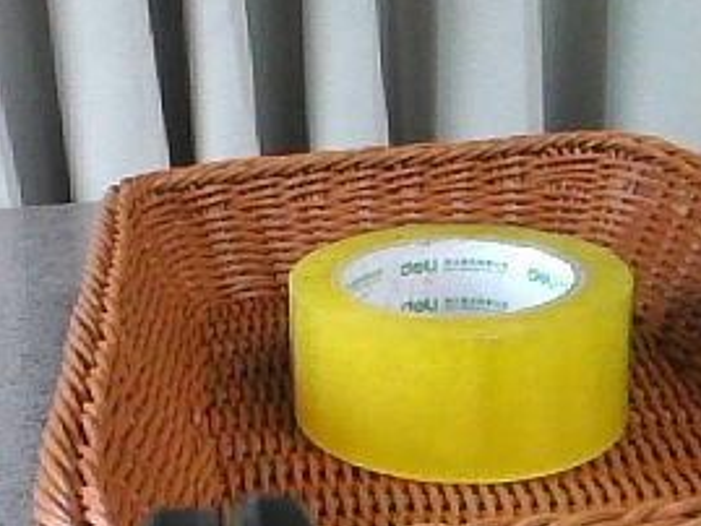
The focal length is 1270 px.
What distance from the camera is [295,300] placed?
0.423 meters

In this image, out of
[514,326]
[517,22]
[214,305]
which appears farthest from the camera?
[517,22]

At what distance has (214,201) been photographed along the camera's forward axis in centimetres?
55.7

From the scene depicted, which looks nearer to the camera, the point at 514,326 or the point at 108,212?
the point at 514,326

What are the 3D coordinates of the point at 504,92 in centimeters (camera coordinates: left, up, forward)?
(-9.2, 10.3, 78.0)

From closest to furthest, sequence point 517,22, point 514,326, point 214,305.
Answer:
point 514,326 < point 214,305 < point 517,22

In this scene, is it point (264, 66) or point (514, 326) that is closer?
point (514, 326)

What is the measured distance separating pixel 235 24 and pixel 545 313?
0.417m

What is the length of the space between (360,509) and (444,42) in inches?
17.36

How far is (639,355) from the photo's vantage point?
0.490 m

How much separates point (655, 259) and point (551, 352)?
14.8 cm

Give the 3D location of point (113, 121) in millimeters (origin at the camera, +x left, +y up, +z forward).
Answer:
(145, 87, 771)

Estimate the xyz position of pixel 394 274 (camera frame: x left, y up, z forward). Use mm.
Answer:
(-16, -4, 456)

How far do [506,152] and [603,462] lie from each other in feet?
0.623

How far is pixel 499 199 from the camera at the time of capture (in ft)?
1.861

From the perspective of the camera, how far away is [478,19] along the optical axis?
766 mm

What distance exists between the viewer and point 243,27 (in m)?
0.760

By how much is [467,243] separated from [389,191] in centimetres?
10.6

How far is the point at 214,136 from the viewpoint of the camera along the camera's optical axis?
0.780 meters

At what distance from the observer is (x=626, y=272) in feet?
1.415

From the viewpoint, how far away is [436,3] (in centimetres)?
77.0

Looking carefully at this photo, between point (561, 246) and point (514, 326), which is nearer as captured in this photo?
point (514, 326)

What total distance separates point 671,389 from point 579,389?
77 mm
